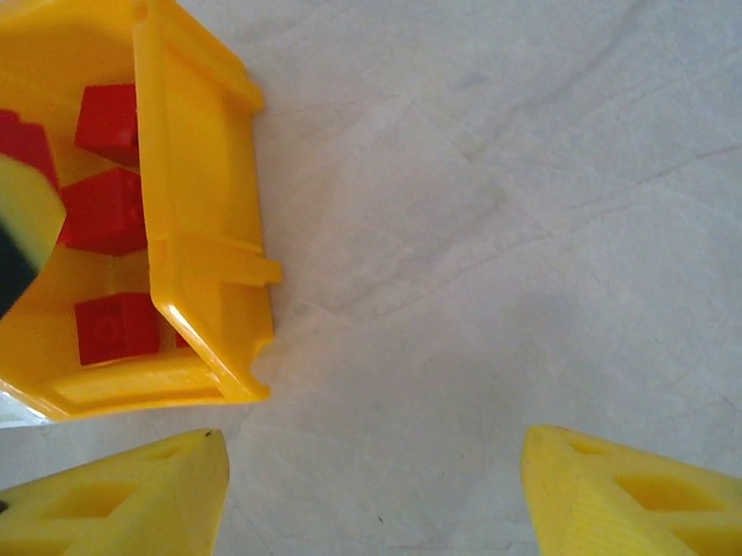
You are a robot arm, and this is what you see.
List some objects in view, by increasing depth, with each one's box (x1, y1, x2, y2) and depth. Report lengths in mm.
1. yellow plastic bin: [0, 0, 281, 420], 163 mm
2. red block: [61, 168, 147, 256], 213 mm
3. red block: [74, 293, 160, 365], 218 mm
4. red block: [74, 83, 139, 167], 221 mm

